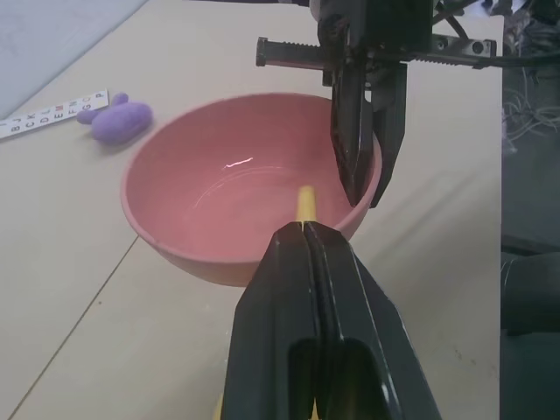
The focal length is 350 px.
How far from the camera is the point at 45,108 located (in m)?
0.576

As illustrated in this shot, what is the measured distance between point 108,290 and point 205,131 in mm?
242

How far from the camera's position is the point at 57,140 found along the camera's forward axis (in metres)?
0.528

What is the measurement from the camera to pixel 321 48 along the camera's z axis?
184mm

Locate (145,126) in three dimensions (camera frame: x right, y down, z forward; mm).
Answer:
(-194, -122, 496)

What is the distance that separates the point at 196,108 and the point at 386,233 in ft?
0.797

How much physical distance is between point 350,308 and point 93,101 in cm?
61.4

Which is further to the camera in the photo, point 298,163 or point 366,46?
point 298,163

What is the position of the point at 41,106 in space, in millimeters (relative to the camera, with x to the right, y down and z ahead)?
(-416, -183, 595)

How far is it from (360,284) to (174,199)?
150mm

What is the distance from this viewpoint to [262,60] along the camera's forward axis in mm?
198

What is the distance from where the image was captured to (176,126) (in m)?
0.198

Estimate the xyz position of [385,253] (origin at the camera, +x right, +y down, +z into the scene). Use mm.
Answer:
(107, 43, 350)

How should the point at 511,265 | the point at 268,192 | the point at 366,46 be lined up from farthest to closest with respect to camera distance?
the point at 511,265
the point at 268,192
the point at 366,46

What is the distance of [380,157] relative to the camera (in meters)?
0.155

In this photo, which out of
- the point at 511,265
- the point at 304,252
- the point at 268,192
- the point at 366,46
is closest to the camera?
the point at 304,252

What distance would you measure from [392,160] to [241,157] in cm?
9.3

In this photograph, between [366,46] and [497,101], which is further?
[497,101]

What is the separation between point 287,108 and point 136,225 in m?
0.108

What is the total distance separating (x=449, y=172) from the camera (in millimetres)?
406

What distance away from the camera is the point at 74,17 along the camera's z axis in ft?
2.224

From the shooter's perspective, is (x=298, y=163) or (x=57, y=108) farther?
(x=57, y=108)

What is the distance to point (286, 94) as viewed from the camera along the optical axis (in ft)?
0.634
